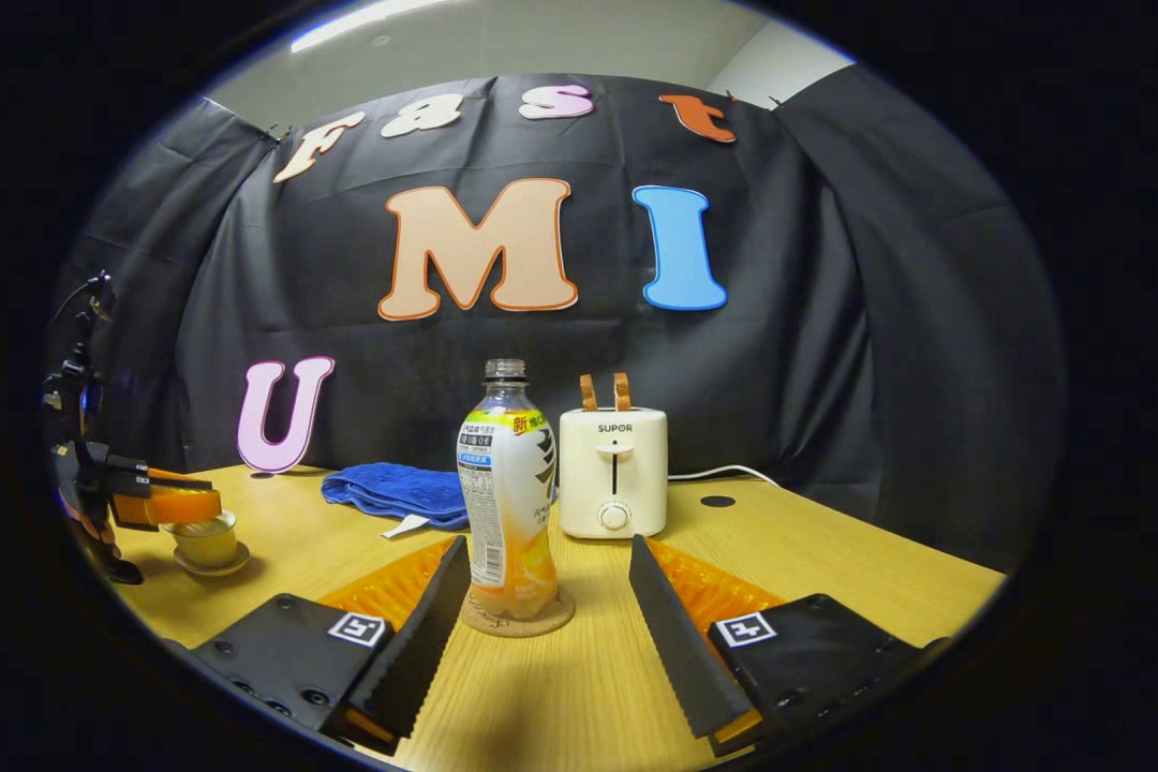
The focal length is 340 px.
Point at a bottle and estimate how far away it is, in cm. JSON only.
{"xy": [506, 441], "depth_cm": 17.3}
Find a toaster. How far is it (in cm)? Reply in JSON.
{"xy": [611, 443], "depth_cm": 31.5}
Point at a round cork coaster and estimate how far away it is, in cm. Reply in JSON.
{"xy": [510, 628], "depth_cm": 17.8}
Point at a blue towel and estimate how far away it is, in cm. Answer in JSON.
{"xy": [387, 489], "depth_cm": 40.8}
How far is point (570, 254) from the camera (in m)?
0.495
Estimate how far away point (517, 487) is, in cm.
17.6
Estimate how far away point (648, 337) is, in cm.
51.6
